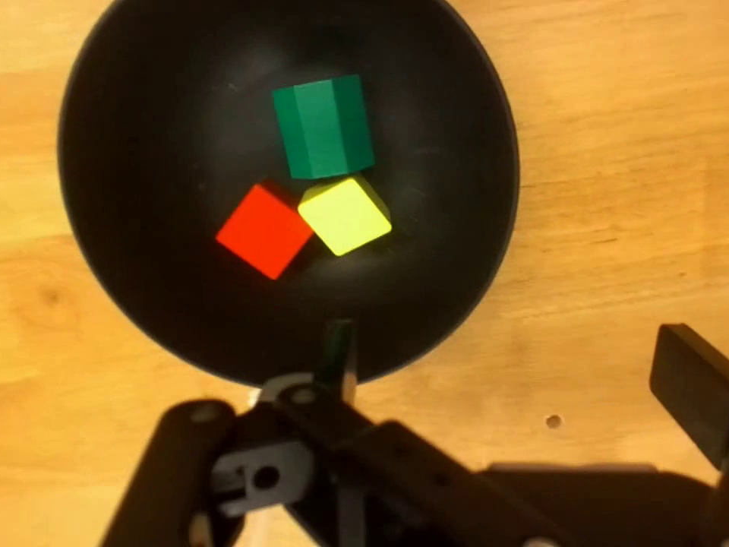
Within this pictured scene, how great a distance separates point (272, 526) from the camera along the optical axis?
347 mm

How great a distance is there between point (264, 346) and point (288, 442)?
0.148m

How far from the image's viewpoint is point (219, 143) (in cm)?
26.5

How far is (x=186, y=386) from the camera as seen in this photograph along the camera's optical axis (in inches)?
12.44

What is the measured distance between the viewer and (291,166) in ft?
0.823

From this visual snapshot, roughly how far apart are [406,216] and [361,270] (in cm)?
3.5

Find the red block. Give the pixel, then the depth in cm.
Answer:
(266, 231), 25.8 cm

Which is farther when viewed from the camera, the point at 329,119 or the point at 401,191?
the point at 401,191

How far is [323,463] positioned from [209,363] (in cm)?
14.9

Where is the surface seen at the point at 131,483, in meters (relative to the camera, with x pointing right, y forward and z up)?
(-0.038, 0.093, -0.034)

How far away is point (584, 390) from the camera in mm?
311

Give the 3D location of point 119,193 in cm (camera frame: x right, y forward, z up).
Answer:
(-10.2, 24.1, 3.4)

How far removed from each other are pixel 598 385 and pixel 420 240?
0.457 ft

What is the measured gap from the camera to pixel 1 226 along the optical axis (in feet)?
0.943

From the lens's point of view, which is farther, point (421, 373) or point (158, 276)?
point (421, 373)

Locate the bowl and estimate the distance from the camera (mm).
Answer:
[441,251], 258 mm

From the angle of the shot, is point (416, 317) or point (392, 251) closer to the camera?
point (416, 317)

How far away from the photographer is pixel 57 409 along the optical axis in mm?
323

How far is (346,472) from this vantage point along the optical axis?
93 millimetres
